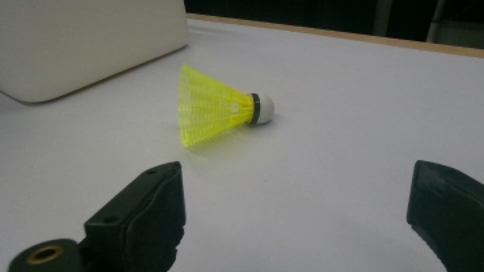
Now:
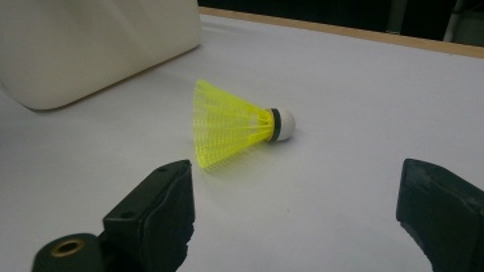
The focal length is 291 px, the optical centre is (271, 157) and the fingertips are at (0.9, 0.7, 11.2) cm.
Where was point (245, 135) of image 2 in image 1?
[227, 116]
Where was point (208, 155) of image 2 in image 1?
[192, 133]
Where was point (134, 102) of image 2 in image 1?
[122, 95]
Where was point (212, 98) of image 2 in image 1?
[195, 80]
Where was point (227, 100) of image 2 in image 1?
[209, 84]
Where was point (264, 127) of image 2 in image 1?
[245, 109]
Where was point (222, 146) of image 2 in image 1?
[204, 125]
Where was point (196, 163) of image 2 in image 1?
[181, 144]
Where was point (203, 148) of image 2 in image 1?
[187, 128]
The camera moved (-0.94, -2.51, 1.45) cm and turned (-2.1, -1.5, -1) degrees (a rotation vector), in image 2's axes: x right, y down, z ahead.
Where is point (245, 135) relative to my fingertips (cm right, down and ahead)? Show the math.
In image 1: (227, 116)
Lens distortion: small
Without the rotation = (227, 116) rotated by (2.1, 1.5, 1) degrees = (235, 105)
Parallax in y = 105 − 135 = -30 px
Pixels from centre = 105 − 157 = -52 px
Depth = (focal length × move down − pixels from centre × move ahead) / parallax = (291 × (-2.51) − (-52) × 1.45) / (-30) = (-730.41 − (-75.4)) / (-30) = -655.01 / (-30) = 21.8 cm
Right of the camera = (x − centre x) × depth / focal length = (245 − 271) × 21.8 / 291 = -1.9 cm
Down from the camera = (y − centre y) × depth / focal length = (135 − 157) × 21.8 / 291 = -1.6 cm
From the fingertips = (right, down, depth) − fingertips = (-1.9, -1.6, 21.8) − (0.9, 0.7, 11.2) = (-2.8, -2.3, 10.6) cm
Between the fingers? no
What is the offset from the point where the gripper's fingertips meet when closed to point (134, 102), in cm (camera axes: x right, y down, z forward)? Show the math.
In image 1: (122, 95)
Lens distortion: small
Without the rotation = (122, 95) rotated by (2.1, 1.5, 1) degrees = (131, 82)
Parallax in y = 82 − 102 = -20 px
Pixels from centre = 82 − 157 = -75 px
Depth = (focal length × move down − pixels from centre × move ahead) / parallax = (291 × (-2.51) − (-75) × 1.45) / (-20) = (-730.41 − (-108.75)) / (-20) = -621.66 / (-20) = 31.1 cm
Right of the camera ≈ -14.8 cm
Down from the camera ≈ -5.9 cm
From the fingertips = (right, down, depth) − fingertips = (-14.8, -5.9, 31.1) − (0.9, 0.7, 11.2) = (-15.7, -6.6, 19.9) cm
Between the fingers? no
